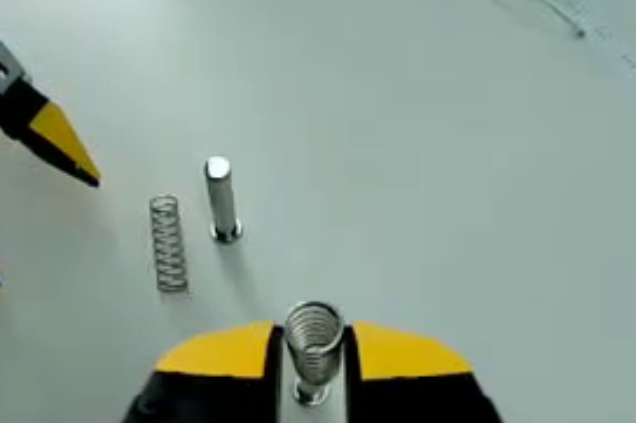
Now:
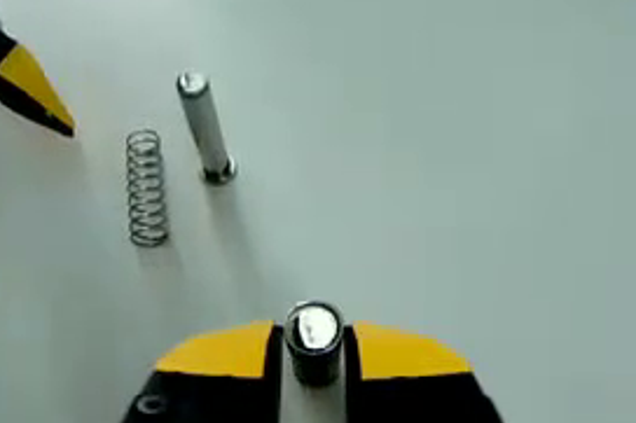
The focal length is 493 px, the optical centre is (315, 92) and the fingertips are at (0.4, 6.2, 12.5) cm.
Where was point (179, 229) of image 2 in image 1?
[197, 278]
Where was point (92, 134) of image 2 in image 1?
[114, 189]
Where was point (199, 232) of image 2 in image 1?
[215, 282]
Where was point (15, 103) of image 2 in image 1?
[45, 154]
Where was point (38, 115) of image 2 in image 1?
[67, 167]
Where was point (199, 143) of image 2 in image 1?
[214, 210]
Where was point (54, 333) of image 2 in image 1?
[88, 359]
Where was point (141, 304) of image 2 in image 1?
[166, 338]
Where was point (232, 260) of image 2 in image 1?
[243, 304]
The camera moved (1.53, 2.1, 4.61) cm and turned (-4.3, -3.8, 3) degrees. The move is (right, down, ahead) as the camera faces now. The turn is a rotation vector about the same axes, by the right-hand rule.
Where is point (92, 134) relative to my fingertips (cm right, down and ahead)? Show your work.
In image 1: (114, 189)
Lens distortion: large, but it mostly cancels out here
Without the rotation = (114, 189) rotated by (4.3, 3.8, -3) degrees = (158, 158)
Shift in x = 158 − 92 = 66 px
Pixels from centre = 158 − 315 = -157 px
Depth = (focal length × move right − pixels from centre × move ahead) / shift = (493 × 1.53 − (-157) × 4.61) / 66 = (754.29 − (-723.77)) / 66 = 1478.06 / 66 = 22.4 cm
Right of the camera ≈ -10.9 cm
Down from the camera ≈ 2.1 cm
From the fingertips = (right, down, depth) − fingertips = (-10.9, 2.1, 22.4) − (0.4, 6.2, 12.5) = (-11.3, -4.1, 9.9) cm
Is that point where the fingertips would close? no
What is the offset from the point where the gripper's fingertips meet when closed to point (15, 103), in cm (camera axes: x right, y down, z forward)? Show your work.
In image 1: (45, 154)
Lens distortion: too large to triangulate
Depth ≈ 21.4 cm
Right of the camera ≈ -15.0 cm
Down from the camera ≈ 0.6 cm
From the fingertips = (right, down, depth) − fingertips = (-15.0, 0.6, 21.4) − (0.4, 6.2, 12.5) = (-15.4, -5.6, 8.9) cm
Is that point where the fingertips would close? no
